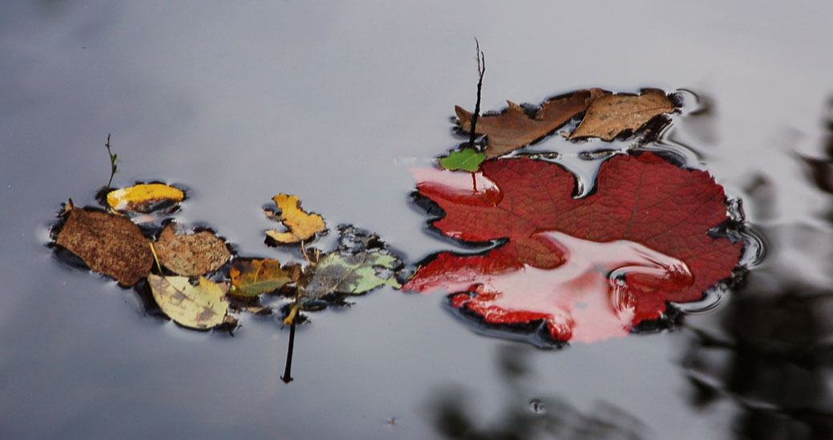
The red maple leaf located at (577, 243) is how far from the camera?
approx. 36.6 centimeters
From the camera, how far is the small sprig with leaf located at (111, 161)?
approx. 40.3 centimeters
From the viewpoint of this shot, is the brown leaf located at (522, 125) under 30 centimeters away? Answer yes or no.
no
How far from the brown leaf located at (522, 125) is the small sprig with leaf located at (111, 161)?
approx. 16.9 centimeters
closer one? the surface at (770, 79) / the surface at (811, 275)
the surface at (811, 275)
What depth would a depth sensor at the camera report for the surface at (378, 157)?
approx. 41.1 centimeters
Is the surface at (297, 333) at less than 15 centimeters from the camera? Answer yes or no.
no
